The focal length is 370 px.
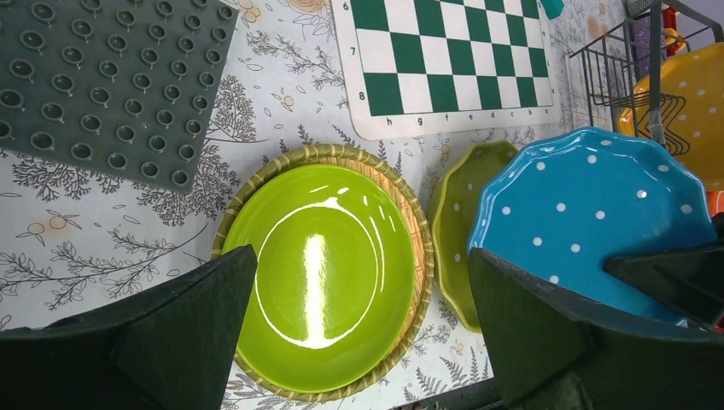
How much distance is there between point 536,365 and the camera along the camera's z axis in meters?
0.089

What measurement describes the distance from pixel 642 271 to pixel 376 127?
0.814 ft

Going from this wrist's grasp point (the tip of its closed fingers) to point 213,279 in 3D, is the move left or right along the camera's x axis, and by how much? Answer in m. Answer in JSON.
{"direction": "left", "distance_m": 0.043}

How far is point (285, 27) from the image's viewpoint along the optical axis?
0.885 feet

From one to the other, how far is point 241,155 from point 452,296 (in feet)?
0.697

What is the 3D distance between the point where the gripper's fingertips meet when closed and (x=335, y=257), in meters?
0.120

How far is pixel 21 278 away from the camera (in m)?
0.183

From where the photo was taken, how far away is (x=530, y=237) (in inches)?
12.64

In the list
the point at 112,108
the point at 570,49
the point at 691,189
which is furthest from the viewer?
the point at 570,49

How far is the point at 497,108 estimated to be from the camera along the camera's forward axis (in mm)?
406

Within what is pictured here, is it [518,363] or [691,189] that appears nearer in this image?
[518,363]

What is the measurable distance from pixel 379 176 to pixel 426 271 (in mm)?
89

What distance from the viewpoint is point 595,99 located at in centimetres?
54.1

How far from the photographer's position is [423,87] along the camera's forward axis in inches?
13.57

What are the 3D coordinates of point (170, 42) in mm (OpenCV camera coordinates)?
(-116, -100, 218)

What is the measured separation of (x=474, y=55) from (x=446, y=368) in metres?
0.319

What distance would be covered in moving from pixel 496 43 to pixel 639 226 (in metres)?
0.242

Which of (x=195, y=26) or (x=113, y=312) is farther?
(x=195, y=26)

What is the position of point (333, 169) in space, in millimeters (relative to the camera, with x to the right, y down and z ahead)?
(-21, -27, 251)

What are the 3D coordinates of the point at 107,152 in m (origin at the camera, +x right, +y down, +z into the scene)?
(-0.140, -0.031, 0.198)

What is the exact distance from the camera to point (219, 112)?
0.240 meters

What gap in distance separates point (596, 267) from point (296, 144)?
10.66 inches

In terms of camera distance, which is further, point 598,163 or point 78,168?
point 598,163

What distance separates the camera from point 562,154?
314 millimetres

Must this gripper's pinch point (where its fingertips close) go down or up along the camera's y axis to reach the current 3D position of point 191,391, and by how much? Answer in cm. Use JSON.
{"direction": "down", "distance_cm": 3.0}

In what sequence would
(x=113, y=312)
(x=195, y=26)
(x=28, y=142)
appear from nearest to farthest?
(x=113, y=312) → (x=28, y=142) → (x=195, y=26)

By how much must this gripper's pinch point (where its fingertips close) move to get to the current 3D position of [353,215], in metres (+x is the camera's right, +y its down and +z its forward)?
(-0.006, -0.014, 0.124)
